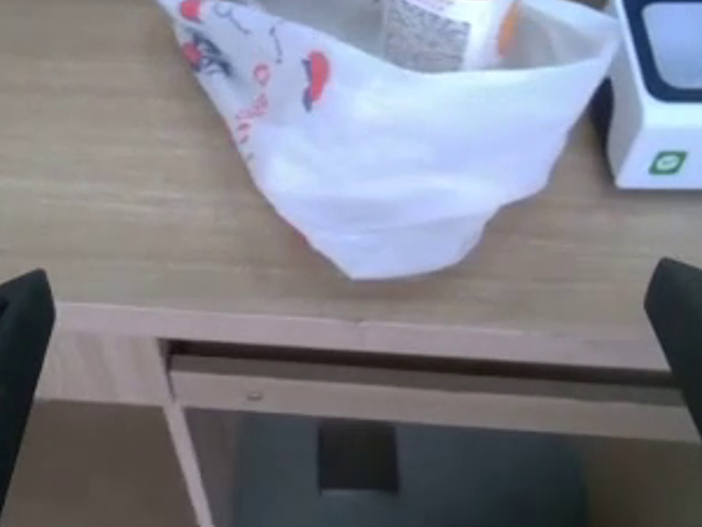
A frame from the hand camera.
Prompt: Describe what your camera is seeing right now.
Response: A white plastic bag with red and dark printed designs lies open on a light wooden desk with something inside it, next to a white device with a green logo, while two dark gripper fingers show at the left and right edges.

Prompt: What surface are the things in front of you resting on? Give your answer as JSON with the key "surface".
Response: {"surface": "light wooden desk"}

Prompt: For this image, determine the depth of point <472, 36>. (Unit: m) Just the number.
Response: 0.381

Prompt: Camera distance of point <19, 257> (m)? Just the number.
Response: 0.398

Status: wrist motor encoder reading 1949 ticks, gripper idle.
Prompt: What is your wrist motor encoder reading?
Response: My wrist motor encoder reads 1949 ticks.

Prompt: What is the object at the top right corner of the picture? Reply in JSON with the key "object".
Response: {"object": "white box-shaped device with a dark-rimmed top and a green logo"}

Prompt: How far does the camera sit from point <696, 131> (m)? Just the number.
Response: 0.437

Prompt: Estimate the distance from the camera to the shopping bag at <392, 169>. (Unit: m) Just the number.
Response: 0.357

